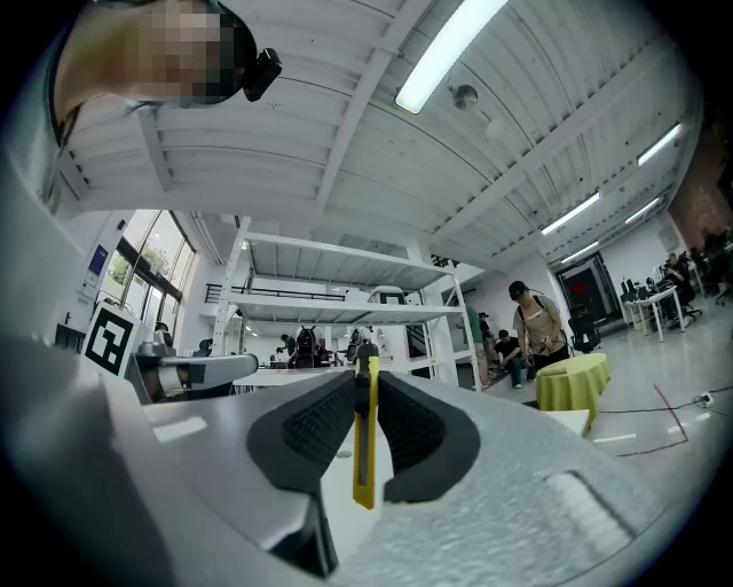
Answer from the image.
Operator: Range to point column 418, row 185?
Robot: 71.0 in.
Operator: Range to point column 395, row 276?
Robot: 68.0 in.
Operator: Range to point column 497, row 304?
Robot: 149.5 in.
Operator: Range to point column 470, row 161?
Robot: 58.1 in.
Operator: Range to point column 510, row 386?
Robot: 94.2 in.
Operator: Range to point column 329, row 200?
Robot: 75.1 in.
